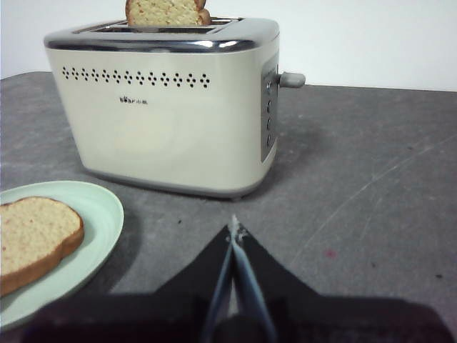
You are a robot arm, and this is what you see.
Not the length, the width: how wide is the toaster (centimeters)? Round it.
Answer:
25 cm.
depth from camera for the plate
Answer in centimeters. Round it.
Answer:
36 cm.
